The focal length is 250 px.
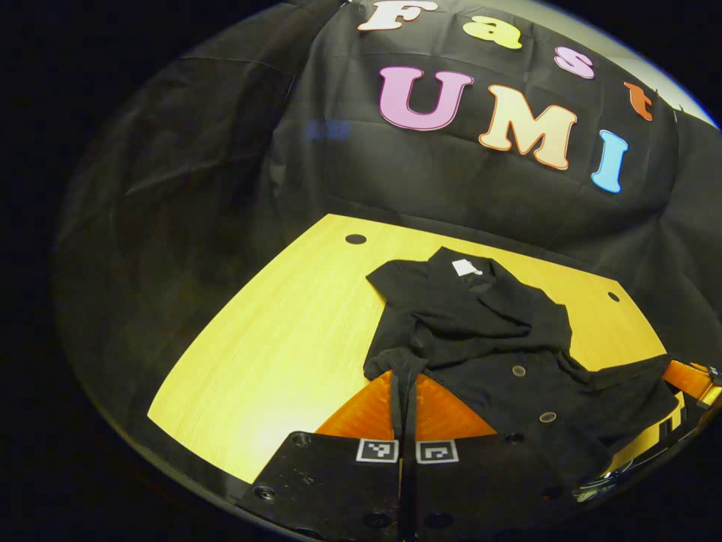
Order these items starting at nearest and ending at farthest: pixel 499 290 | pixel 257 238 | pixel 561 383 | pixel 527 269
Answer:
pixel 561 383
pixel 499 290
pixel 527 269
pixel 257 238

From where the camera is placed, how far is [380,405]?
0.329 ft

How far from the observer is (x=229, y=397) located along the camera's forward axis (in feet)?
0.73

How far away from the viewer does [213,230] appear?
1.987 ft

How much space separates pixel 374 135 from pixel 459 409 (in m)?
0.85

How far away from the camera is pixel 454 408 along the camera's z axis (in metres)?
0.09

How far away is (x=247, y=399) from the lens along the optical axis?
224 millimetres

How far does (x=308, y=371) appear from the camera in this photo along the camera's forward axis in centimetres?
27.1

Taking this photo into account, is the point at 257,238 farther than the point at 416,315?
Yes

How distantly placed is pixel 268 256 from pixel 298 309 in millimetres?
678

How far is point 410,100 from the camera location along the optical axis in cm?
58.6

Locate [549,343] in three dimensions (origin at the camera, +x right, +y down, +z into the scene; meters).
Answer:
(0.287, 0.132, 0.270)

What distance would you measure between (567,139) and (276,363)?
1041mm

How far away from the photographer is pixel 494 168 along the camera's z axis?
0.63 metres

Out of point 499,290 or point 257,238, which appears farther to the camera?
point 257,238

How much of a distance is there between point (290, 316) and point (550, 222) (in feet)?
2.91

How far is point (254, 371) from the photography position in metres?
0.26

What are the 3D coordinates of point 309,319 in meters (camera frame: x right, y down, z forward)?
(-0.080, 0.082, 0.351)

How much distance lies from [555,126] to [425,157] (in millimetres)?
503

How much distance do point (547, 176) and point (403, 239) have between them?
581 mm

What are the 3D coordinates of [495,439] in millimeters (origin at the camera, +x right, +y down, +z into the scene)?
(44, 71, 56)

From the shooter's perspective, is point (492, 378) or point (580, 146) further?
point (580, 146)

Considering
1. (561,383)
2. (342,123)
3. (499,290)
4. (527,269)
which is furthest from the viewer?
(342,123)
